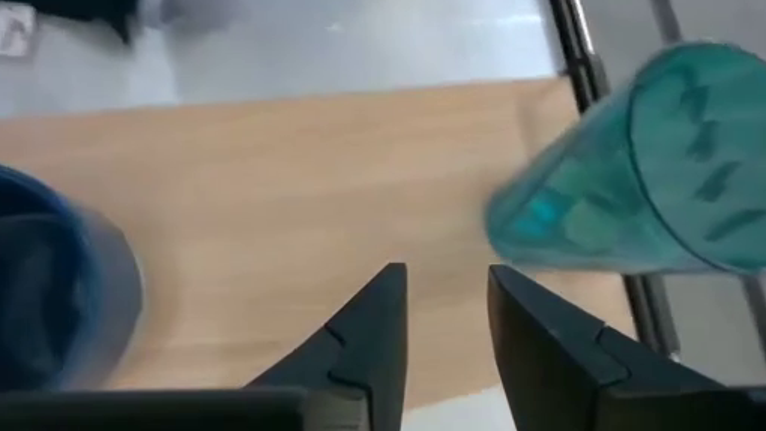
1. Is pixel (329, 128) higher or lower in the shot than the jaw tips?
higher
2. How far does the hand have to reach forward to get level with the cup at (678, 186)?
~12.4 cm
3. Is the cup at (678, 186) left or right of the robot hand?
right
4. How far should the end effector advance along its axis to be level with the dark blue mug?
~14.3 cm
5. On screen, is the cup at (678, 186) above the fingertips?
yes
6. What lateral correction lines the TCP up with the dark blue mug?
left 22.1 cm
